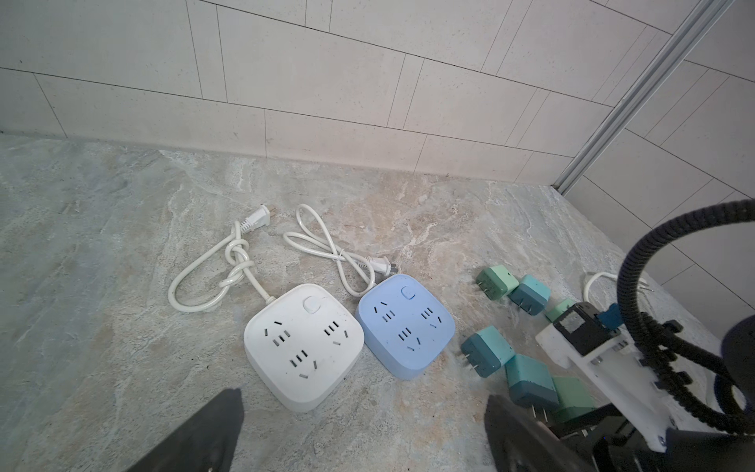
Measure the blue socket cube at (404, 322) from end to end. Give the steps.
Real span ≈ 9.9 cm
Edge pixels: (374, 353), (432, 295)
Apparent span = √((432 - 374)² + (353 - 295)²) = 82 px
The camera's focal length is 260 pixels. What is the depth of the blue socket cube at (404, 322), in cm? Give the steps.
Distance = focal length · real span / apparent span = 260 · 9.9 / 82 = 31.4 cm
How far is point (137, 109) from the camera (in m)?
0.430
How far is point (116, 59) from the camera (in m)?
0.385
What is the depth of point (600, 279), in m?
0.491
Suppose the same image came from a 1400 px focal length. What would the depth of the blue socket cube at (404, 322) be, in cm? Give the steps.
Distance = focal length · real span / apparent span = 1400 · 9.9 / 82 = 169.0 cm
